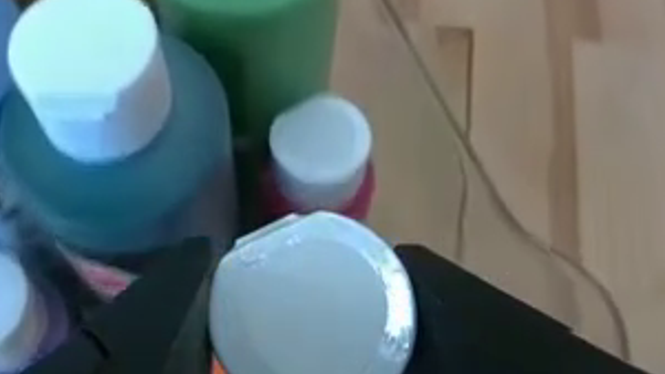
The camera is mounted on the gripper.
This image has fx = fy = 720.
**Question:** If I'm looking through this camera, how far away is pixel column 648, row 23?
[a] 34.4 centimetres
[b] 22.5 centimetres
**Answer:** a

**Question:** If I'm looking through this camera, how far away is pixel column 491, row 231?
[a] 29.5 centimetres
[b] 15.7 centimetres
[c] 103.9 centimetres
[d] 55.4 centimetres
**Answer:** a

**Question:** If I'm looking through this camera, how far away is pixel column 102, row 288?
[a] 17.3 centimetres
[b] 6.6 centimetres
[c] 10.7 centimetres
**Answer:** a

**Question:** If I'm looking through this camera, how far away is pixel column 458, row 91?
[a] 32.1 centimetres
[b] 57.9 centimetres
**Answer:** a

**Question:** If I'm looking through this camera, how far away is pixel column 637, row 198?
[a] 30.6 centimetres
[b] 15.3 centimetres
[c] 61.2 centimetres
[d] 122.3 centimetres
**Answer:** a

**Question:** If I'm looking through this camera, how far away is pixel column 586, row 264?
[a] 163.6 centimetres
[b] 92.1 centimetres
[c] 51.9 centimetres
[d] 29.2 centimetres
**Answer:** d

